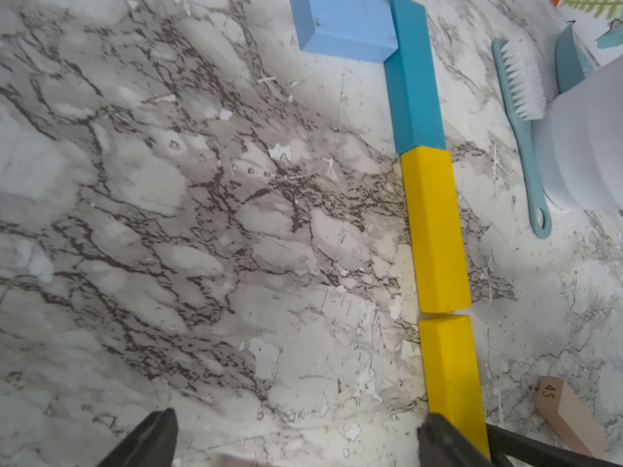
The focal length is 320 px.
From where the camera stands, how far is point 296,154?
16.1cm

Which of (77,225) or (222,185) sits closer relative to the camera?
(77,225)

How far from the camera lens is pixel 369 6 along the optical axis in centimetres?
18.4

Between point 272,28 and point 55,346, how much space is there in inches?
6.38

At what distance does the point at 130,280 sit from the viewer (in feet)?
0.37

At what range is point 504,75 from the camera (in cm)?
28.0

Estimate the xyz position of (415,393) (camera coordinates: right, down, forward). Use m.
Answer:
(0.057, 0.083, 0.177)

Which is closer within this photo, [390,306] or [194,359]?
[194,359]

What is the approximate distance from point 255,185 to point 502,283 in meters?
0.20

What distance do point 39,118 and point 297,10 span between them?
129mm

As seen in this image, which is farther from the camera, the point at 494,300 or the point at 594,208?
the point at 594,208

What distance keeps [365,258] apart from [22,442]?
152 mm

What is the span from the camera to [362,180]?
182mm

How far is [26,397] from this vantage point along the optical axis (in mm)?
92

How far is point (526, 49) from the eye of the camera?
0.923 ft

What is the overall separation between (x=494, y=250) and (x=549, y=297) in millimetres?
77

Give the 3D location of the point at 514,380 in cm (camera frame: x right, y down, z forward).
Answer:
(14.1, 9.7, 22.7)

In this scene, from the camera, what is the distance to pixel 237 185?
0.14 meters

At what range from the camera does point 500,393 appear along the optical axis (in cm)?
21.7

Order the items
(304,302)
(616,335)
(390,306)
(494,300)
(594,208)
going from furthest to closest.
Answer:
(616,335) > (594,208) > (494,300) > (390,306) > (304,302)

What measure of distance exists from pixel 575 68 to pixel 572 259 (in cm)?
18.3

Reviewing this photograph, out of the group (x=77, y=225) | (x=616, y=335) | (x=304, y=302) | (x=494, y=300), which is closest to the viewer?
(x=77, y=225)

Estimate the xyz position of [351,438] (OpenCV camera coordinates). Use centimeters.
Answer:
(1.9, 9.2, 15.1)
